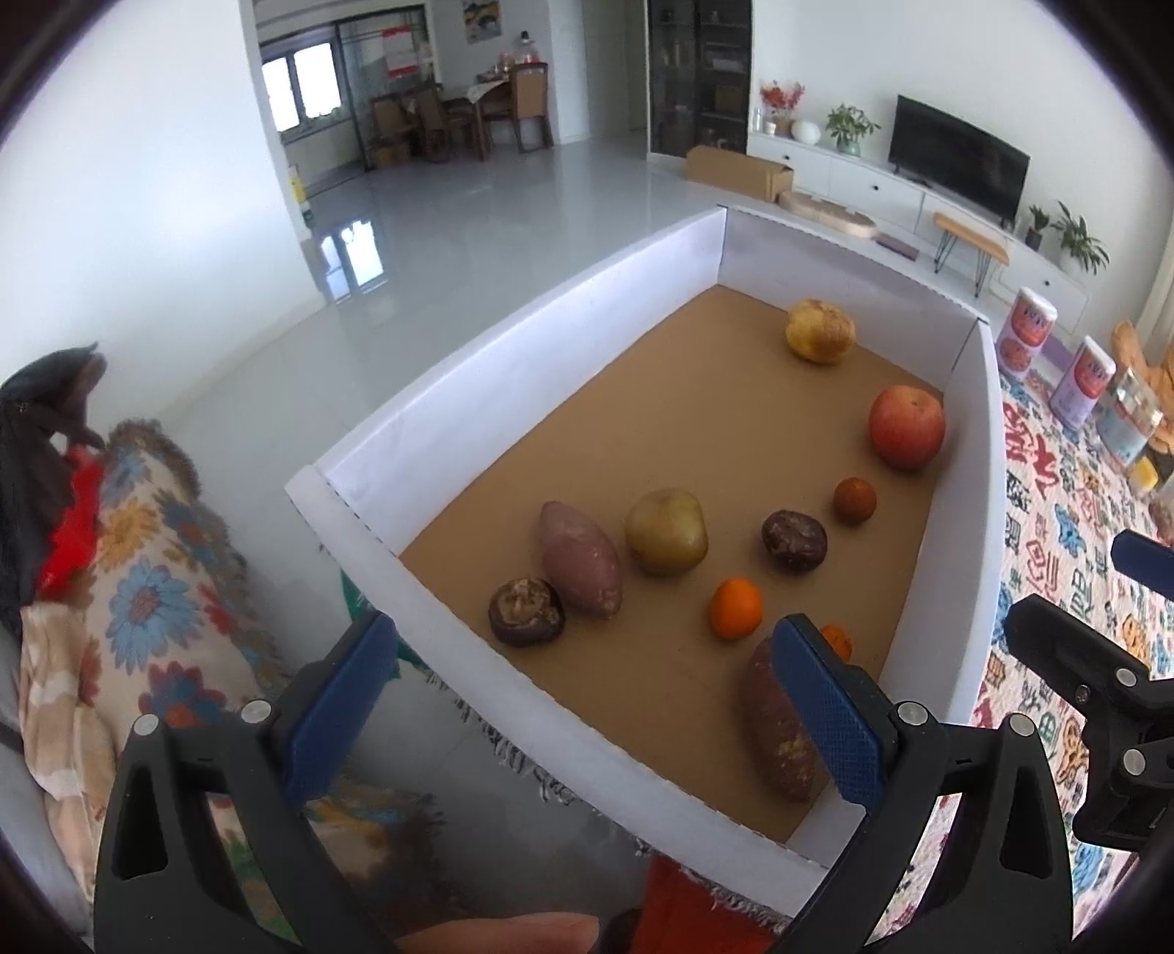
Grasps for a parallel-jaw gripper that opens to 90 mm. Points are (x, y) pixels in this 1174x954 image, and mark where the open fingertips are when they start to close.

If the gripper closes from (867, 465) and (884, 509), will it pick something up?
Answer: No

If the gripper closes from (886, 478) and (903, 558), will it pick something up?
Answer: No

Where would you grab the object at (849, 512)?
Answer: [[845, 470], [854, 550]]

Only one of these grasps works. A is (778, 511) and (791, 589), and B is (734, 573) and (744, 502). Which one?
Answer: A

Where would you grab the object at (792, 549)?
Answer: [[788, 505], [791, 597]]

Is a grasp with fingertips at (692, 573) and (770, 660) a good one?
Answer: No

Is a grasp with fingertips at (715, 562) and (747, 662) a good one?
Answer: No

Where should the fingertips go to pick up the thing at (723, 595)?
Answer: [[681, 605], [779, 619]]

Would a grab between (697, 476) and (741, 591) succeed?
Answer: No

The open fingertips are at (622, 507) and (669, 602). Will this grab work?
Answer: Yes

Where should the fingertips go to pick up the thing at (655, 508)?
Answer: [[607, 534], [722, 558]]

